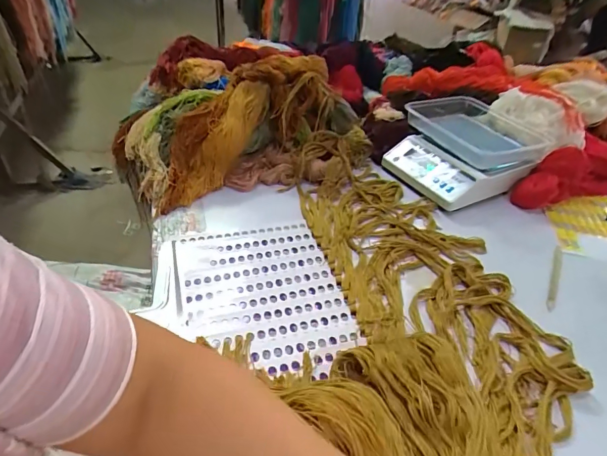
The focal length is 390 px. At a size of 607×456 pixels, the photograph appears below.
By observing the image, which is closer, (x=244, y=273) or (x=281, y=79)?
(x=244, y=273)

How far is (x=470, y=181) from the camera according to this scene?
68.1 centimetres

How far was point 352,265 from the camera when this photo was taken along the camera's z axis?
0.569 metres

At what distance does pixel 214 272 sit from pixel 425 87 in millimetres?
725

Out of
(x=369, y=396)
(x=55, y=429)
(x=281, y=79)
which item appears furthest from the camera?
(x=281, y=79)

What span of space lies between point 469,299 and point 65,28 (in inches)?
93.85

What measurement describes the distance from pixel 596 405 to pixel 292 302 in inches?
14.19

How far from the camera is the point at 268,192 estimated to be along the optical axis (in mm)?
714

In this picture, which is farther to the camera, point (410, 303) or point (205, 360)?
point (410, 303)

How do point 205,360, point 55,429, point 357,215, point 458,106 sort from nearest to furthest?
1. point 55,429
2. point 205,360
3. point 357,215
4. point 458,106

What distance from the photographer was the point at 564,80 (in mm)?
935

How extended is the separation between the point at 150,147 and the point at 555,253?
28.11 inches

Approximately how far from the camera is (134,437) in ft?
0.883

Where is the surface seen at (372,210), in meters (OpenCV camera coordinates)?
(0.120, -0.030, 0.677)

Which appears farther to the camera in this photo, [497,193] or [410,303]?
[497,193]

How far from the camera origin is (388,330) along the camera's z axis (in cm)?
48.2

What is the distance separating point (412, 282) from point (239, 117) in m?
0.432

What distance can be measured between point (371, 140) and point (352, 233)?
0.270 m

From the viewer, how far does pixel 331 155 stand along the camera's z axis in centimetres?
75.3

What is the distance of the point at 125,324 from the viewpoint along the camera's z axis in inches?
10.19

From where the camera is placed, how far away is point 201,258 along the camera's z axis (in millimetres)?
572

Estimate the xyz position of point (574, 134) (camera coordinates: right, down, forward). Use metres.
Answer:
(0.573, -0.198, 0.823)

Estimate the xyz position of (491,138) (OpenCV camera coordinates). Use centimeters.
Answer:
(38.4, -18.3, 79.6)
